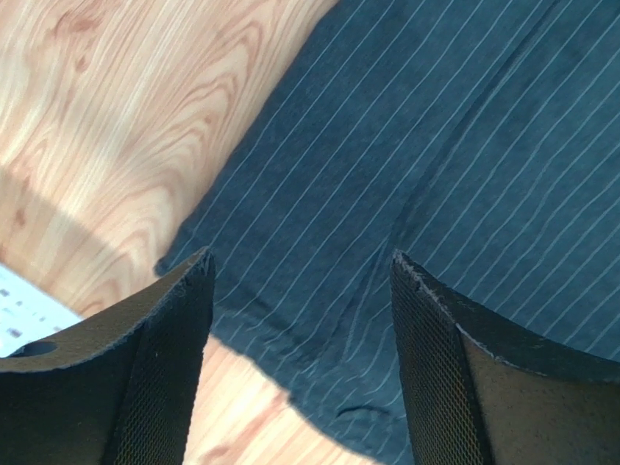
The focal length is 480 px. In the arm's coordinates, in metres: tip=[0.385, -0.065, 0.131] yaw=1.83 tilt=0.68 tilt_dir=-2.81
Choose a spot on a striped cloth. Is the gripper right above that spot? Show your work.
Striped cloth: at (512, 135)
Spot straight below the gripper: (315, 201)
Error right in the picture ≈ 0.103 m
Error up in the picture ≈ 0.037 m
Picture right, in the arm's axes = (cos(yaw), sin(yaw)) = (cos(1.83), sin(1.83)) = (-0.256, 0.967)
Picture up, in the arm's axes = (-sin(yaw), cos(yaw)) = (-0.967, -0.256)
Move = error right × picture right + error up × picture up = 0.103 × (-0.256, 0.967) + 0.037 × (-0.967, -0.256) = (-0.062, 0.090) m
Goal = tip + move = (0.385, -0.065) + (-0.062, 0.090) = (0.323, 0.025) m
Distance to move = √((-0.062)² + 0.090²) = 0.109 m
Lined up (within 0.02 m)? 0.109 ≥ 0.02, so no
